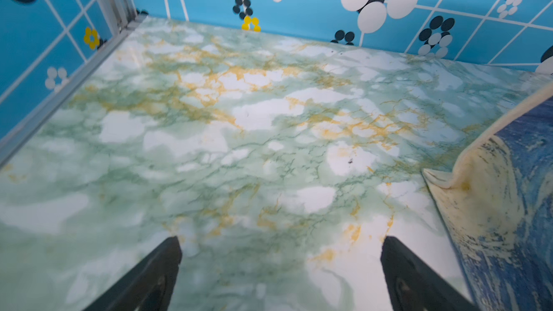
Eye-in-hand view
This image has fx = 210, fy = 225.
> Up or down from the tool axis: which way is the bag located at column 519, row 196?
down
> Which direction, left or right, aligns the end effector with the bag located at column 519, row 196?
right
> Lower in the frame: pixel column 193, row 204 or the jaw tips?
the jaw tips
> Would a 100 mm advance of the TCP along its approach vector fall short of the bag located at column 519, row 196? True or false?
false
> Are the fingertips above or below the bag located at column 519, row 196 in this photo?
below
